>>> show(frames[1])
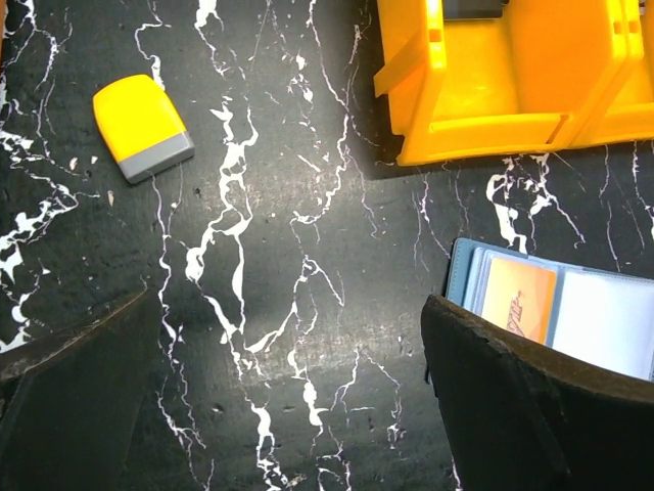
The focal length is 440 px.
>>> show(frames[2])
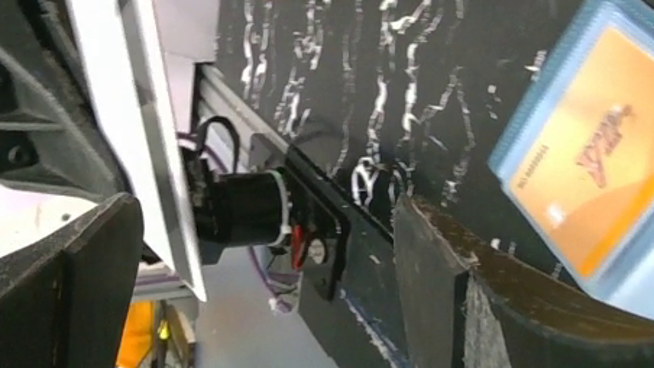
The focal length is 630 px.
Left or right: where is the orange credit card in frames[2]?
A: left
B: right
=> B
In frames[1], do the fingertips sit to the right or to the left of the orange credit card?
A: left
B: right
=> A
